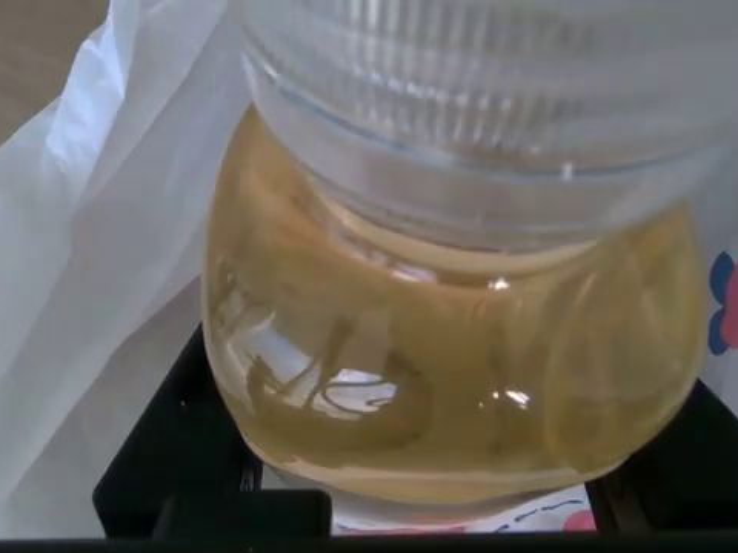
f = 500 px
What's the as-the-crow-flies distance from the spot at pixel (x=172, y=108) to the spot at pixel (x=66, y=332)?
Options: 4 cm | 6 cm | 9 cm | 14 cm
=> 9 cm
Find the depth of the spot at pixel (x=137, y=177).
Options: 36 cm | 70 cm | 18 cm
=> 18 cm
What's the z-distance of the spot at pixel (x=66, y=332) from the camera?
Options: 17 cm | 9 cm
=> 17 cm
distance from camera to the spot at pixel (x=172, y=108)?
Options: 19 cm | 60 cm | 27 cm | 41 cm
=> 19 cm
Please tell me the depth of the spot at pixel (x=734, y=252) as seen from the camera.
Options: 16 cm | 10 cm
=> 16 cm
